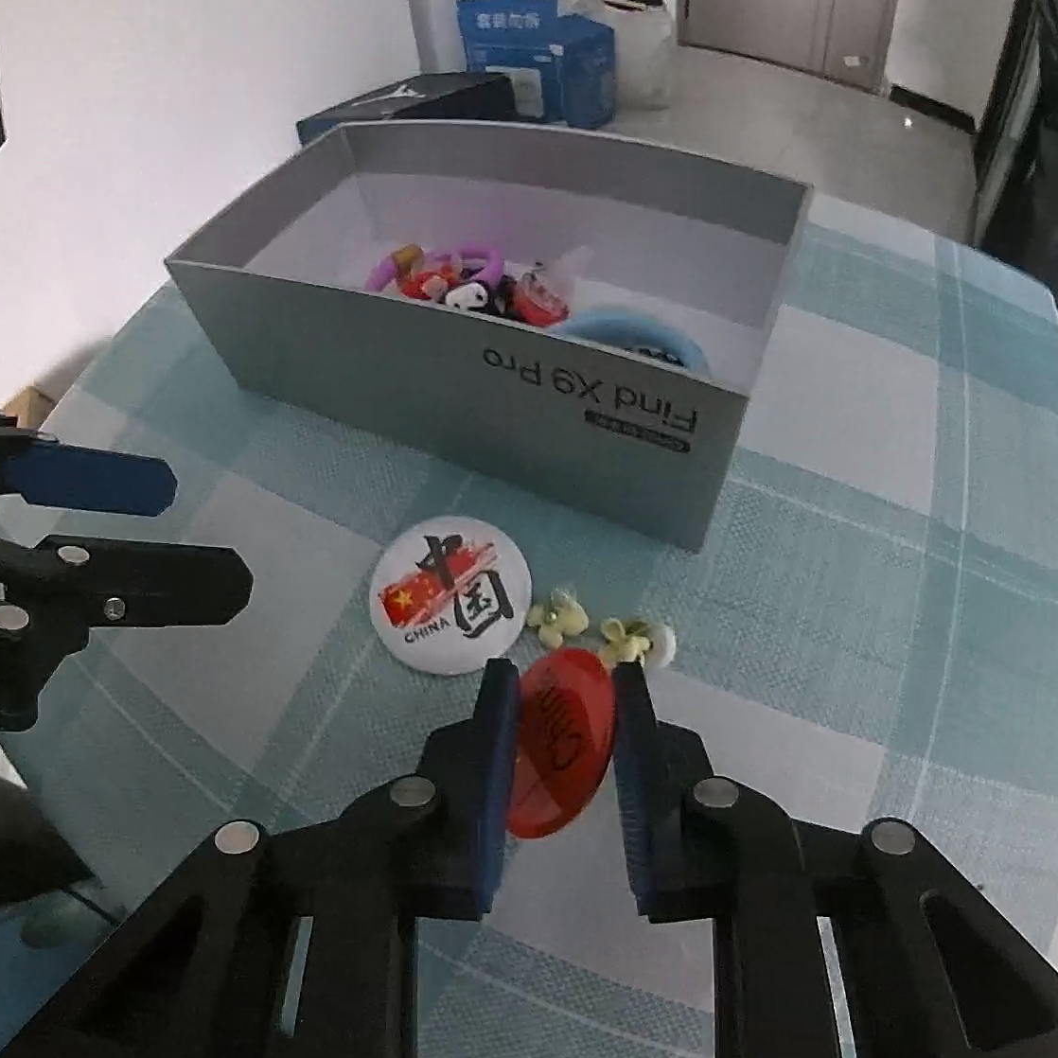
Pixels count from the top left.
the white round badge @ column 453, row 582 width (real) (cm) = 4.2
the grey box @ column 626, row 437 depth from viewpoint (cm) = 12.2
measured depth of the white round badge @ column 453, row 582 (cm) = 14.4
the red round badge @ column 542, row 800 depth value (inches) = 4.4
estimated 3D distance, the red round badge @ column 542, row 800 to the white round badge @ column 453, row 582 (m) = 0.059
